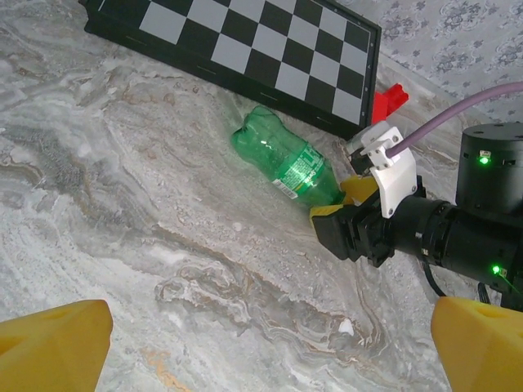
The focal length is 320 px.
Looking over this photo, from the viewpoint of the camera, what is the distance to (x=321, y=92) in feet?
1.32

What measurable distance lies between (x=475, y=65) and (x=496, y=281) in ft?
1.44

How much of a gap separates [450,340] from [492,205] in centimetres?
18.8

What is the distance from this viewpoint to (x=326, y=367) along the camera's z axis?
0.36m

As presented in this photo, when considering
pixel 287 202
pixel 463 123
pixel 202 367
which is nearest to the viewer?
pixel 202 367

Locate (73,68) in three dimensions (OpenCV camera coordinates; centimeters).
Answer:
(-20.7, -13.8, 34.0)

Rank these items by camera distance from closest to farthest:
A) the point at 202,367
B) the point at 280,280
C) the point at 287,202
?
1. the point at 202,367
2. the point at 280,280
3. the point at 287,202

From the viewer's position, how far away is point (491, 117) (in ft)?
1.99

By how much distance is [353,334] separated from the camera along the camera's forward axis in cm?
38.5

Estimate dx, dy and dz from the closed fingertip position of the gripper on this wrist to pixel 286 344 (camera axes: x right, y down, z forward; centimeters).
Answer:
(2.2, 12.8, 26.0)

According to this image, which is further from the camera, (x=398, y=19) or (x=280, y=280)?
(x=398, y=19)

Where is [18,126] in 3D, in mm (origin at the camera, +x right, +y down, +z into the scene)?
(-241, -68, 309)

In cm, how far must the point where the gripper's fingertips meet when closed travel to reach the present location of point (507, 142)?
21.0

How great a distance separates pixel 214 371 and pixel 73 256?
17.9cm

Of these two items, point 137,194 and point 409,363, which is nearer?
point 137,194

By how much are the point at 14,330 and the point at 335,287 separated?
359 millimetres

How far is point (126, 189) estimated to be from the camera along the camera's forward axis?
331mm

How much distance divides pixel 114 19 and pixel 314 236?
0.33 m

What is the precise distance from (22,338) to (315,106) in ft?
1.23

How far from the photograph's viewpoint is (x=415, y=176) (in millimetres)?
303

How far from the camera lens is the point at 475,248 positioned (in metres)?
0.24

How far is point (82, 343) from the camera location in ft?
0.27

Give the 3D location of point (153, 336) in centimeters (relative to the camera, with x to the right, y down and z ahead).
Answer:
(-10.8, 13.6, 30.7)

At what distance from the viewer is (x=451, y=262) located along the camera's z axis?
26.3 centimetres

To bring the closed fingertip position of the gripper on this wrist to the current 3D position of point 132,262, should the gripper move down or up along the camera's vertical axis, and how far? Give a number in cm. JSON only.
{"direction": "down", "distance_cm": 3.0}

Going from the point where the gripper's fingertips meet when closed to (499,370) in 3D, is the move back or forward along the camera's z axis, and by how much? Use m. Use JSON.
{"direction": "back", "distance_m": 0.025}

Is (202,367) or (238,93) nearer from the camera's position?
(202,367)
